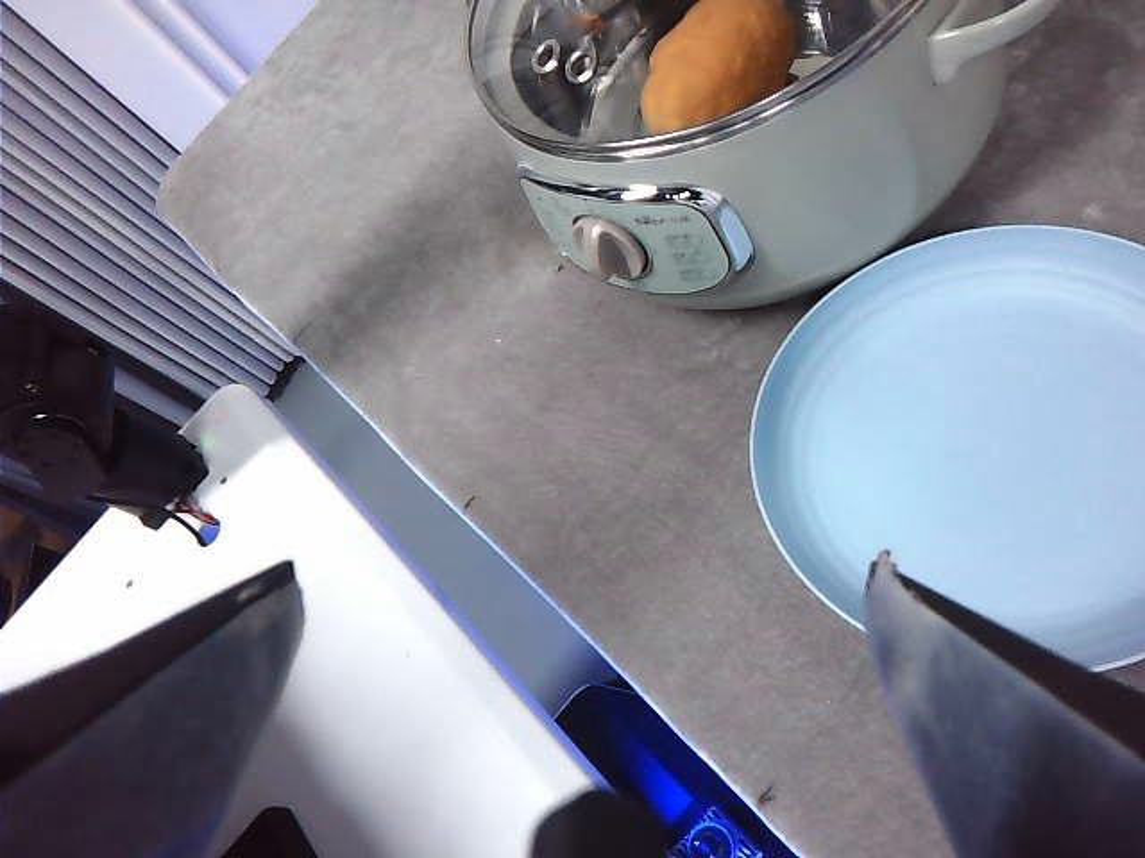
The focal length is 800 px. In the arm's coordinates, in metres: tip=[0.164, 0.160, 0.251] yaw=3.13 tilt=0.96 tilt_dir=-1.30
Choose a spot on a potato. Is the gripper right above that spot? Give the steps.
Potato: pixel (714, 61)
Going straight down, the gripper lands at: (804, 777)
Gap right in the image ≈ 0.015 m (as if seen from straight overhead; perspective puts the point's pixel left of the landing spot)
Gap up in the image ≈ 0.295 m
Image right, in the arm's axes = (cos(yaw), sin(yaw)) = (cos(3.13), sin(3.13)) = (-1.000, 0.012)
Image up, in the arm's axes = (-sin(yaw), cos(yaw)) = (-0.012, -1.000)
Move = gap right · image right + gap up · image up = 0.015 · (-1.000, 0.012) + 0.295 · (-0.012, -1.000) = (-0.019, -0.295) m
Target = tip + move = (0.164, 0.160) + (-0.019, -0.295) = (0.145, -0.135) m
Length of the move = √((-0.019)² + (-0.295)²) = 0.296 m
Lined up (within 0.02 m)? 0.296 ≥ 0.02, so no
